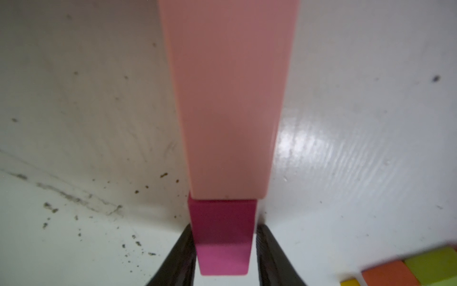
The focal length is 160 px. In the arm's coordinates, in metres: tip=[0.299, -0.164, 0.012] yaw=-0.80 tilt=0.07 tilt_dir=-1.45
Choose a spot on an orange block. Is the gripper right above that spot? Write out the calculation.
Orange block: pixel (392, 274)
Where the gripper would land: (227, 232)
Error right in the picture ≈ 0.121 m
Error up in the picture ≈ -0.046 m
Picture right, in the arm's axes = (cos(yaw), sin(yaw)) = (cos(-0.80), sin(-0.80)) = (0.697, -0.717)
Picture up, in the arm's axes = (-sin(yaw), cos(yaw)) = (0.717, 0.697)
Move = error right * picture right + error up * picture up = 0.121 * (0.697, -0.717) + (-0.046) * (0.717, 0.697) = (0.051, -0.119) m
Target = tip + move = (0.299, -0.164) + (0.051, -0.119) = (0.350, -0.283) m
Length of the move = sqrt(0.051^2 + (-0.119)^2) = 0.129 m
Lined up (within 0.02 m)? 0.129 >= 0.02, so no
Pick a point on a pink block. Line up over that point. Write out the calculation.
Pink block: pixel (222, 221)
Where the gripper would land: (227, 232)
Error right in the picture ≈ -0.003 m
Error up in the picture ≈ 0.028 m
Picture right, in the arm's axes = (cos(yaw), sin(yaw)) = (cos(-0.80), sin(-0.80)) = (0.697, -0.717)
Picture up, in the arm's axes = (-sin(yaw), cos(yaw)) = (0.717, 0.697)
Move = error right * picture right + error up * picture up = -0.003 * (0.697, -0.717) + 0.028 * (0.717, 0.697) = (0.018, 0.022) m
Target = tip + move = (0.299, -0.164) + (0.018, 0.022) = (0.317, -0.142) m
Length of the move = sqrt(0.018^2 + 0.022^2) = 0.028 m
Lined up before moving (within 0.02 m)? 0.028 >= 0.02, so no
